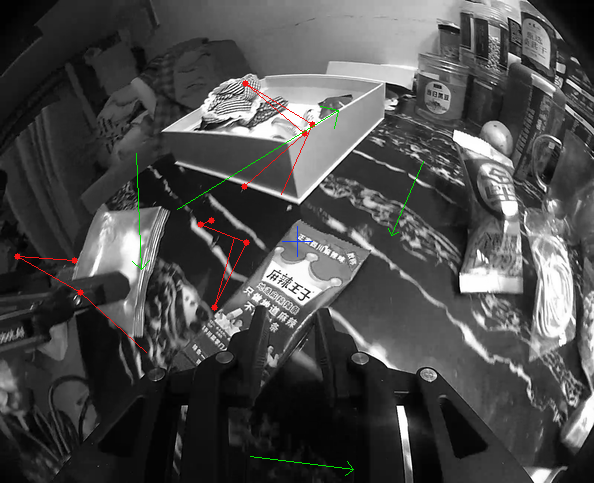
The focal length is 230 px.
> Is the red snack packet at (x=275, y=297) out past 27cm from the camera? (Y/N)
N.
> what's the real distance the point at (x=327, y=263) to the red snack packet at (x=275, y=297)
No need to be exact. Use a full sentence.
The 3D distance between the point at (x=327, y=263) and the red snack packet at (x=275, y=297) comes to 4cm.
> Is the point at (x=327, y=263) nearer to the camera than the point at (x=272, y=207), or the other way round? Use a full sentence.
Of the point at (x=327, y=263) and the point at (x=272, y=207), the one nearer the lens is the point at (x=327, y=263).
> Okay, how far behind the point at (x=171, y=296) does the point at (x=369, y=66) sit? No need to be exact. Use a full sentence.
Measured from the camera, the point at (x=369, y=66) sits behind the point at (x=171, y=296) by 22cm.
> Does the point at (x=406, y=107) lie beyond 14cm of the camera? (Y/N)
Y.
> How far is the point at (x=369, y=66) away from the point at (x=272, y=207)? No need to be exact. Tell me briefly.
Straight-line distance, the point at (x=369, y=66) to the point at (x=272, y=207): 48cm.
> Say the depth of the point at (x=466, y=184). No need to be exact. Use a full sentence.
Looking through the camera, the point at (x=466, y=184) is about 13cm away.
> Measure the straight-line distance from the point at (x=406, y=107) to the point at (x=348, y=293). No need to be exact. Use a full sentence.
The real-world distance between the point at (x=406, y=107) and the point at (x=348, y=293) is approximately 37cm.
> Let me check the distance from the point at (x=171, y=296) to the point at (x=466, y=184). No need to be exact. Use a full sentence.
The straight-line distance between the point at (x=171, y=296) and the point at (x=466, y=184) is 24cm.
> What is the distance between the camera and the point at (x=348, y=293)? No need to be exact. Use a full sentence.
Seen from the camera, the point at (x=348, y=293) lies at a depth of 14cm.
